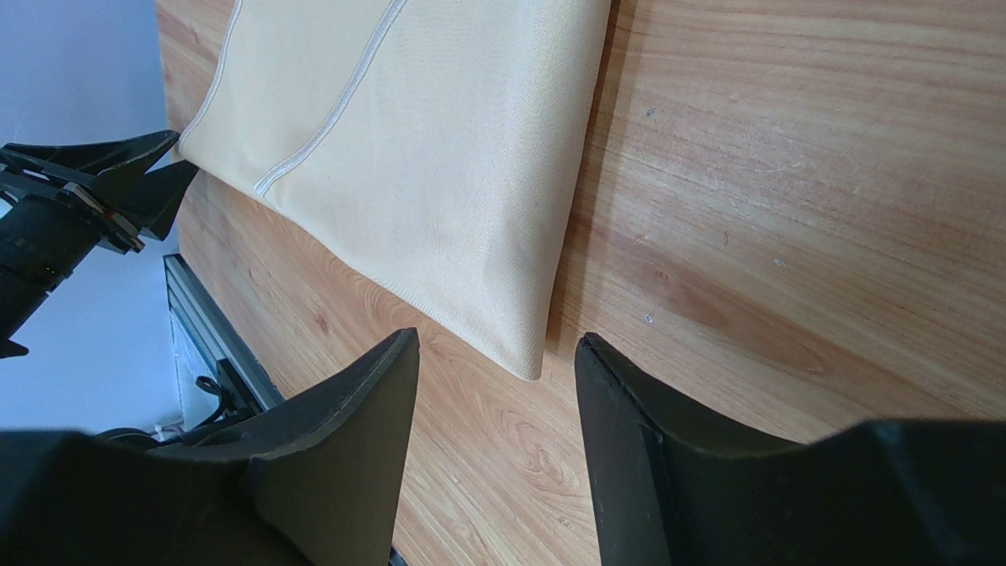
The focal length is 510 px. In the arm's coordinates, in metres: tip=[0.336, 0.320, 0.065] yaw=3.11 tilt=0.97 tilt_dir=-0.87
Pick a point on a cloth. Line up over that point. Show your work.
Cloth: pixel (389, 120)
Where the gripper would land: (590, 307)
Gap right in the image ≈ -0.118 m
Gap up in the image ≈ 0.072 m
Image right, in the arm's axes = (cos(yaw), sin(yaw)) = (cos(3.11), sin(3.11)) = (-1.000, 0.032)
Image up, in the arm's axes = (-sin(yaw), cos(yaw)) = (-0.032, -1.000)
Move = gap right · image right + gap up · image up = -0.118 · (-1.000, 0.032) + 0.072 · (-0.032, -1.000) = (0.116, -0.076) m
New position = tip + move = (0.336, 0.320) + (0.116, -0.076) = (0.452, 0.244) m
Length of the move = √(0.116² + (-0.076)²) = 0.139 m
Lined up before the move (within 0.02 m)? 0.139 ≥ 0.02, so no
